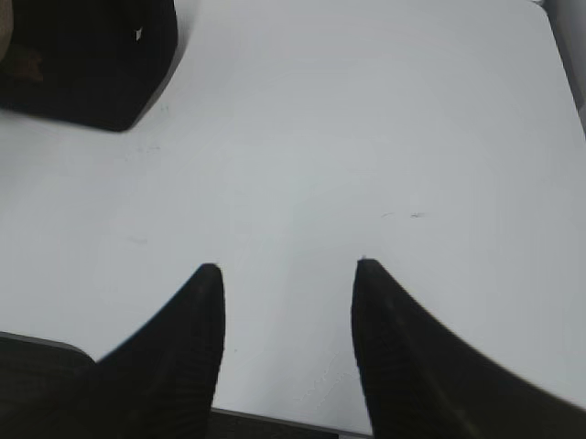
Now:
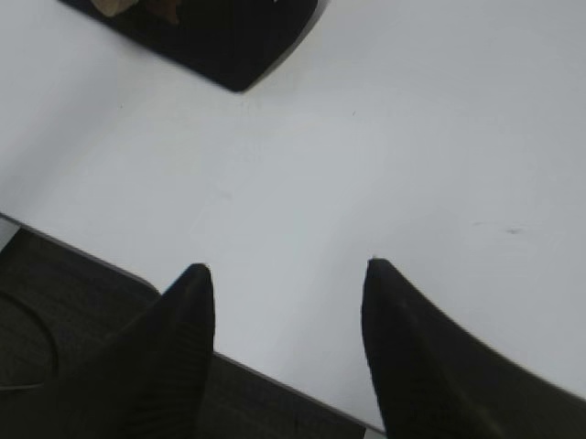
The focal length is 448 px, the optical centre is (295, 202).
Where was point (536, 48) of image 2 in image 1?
[400, 72]
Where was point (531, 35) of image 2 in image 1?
[394, 63]
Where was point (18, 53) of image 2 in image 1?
out of view
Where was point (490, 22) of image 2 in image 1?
[358, 57]
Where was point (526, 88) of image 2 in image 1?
[399, 107]
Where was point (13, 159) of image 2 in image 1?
out of view
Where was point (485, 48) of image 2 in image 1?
[359, 80]
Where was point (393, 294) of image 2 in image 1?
on the gripper
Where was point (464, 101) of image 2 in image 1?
[351, 126]
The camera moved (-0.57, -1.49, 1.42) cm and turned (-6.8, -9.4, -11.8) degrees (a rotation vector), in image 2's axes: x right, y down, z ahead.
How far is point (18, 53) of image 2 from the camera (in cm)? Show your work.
Same point in image 1: out of view, so can't triangulate
Estimated depth: about 42.2 cm
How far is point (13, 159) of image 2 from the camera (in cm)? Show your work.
Same point in image 1: out of view, so can't triangulate
Estimated depth: about 37.1 cm
